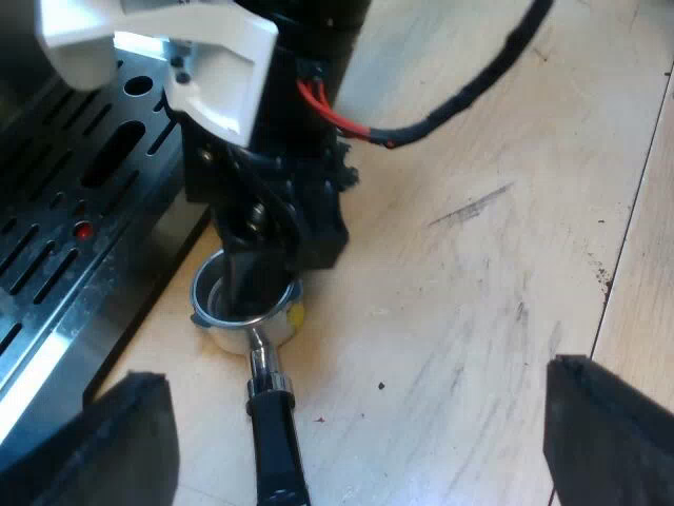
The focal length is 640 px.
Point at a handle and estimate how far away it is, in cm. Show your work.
Position in the image: (281, 485)
Endpoints: (255, 452), (298, 447)
Apparent size = sqrt((298 - 255)**2 + (452 - 447)**2) = 43 px
Physical size ~ 2.1 cm
Distance = focal length * physical size / apparent size = 640 * 2.1 / 43 = 31.3 cm
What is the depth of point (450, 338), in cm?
37.1
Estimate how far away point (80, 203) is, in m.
0.37
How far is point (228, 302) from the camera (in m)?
0.32
